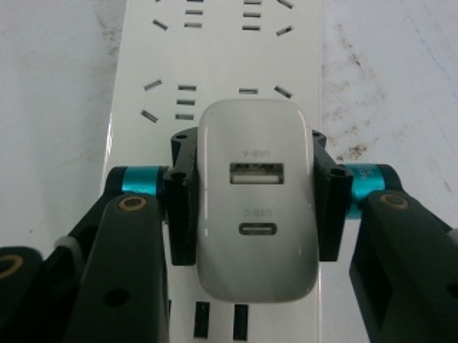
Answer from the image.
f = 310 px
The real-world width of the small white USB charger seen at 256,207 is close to 33 millimetres.
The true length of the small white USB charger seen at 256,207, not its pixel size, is 60 millimetres.
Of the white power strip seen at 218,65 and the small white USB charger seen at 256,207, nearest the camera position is the small white USB charger.
